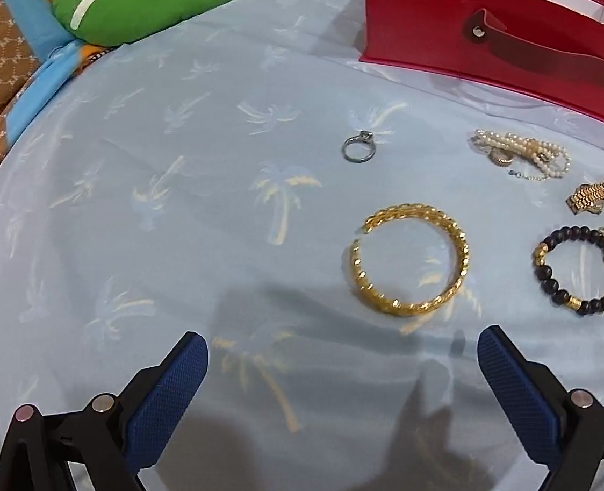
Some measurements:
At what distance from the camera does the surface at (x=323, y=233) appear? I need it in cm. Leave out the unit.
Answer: 17
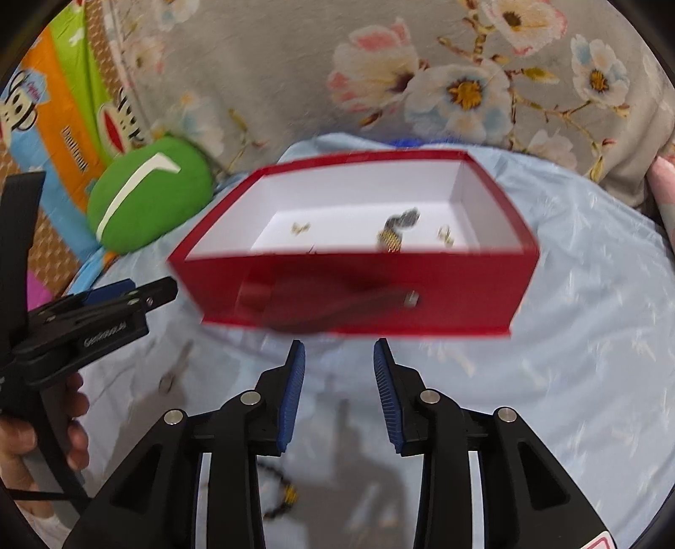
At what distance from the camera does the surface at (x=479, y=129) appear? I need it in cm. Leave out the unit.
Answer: 39
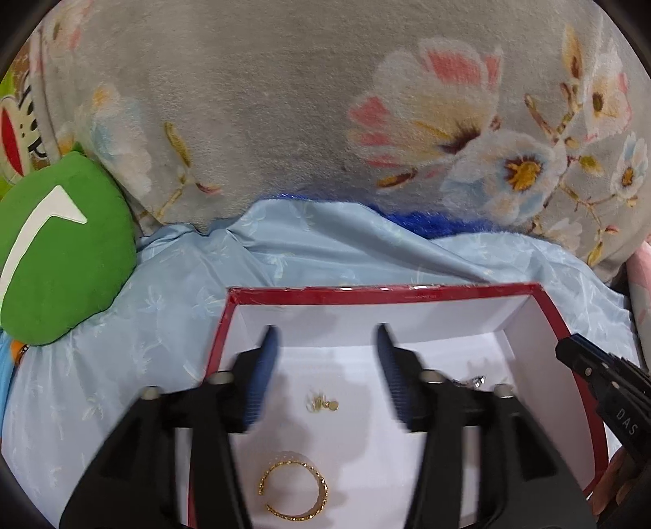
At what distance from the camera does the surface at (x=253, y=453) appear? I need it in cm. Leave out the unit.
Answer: 16
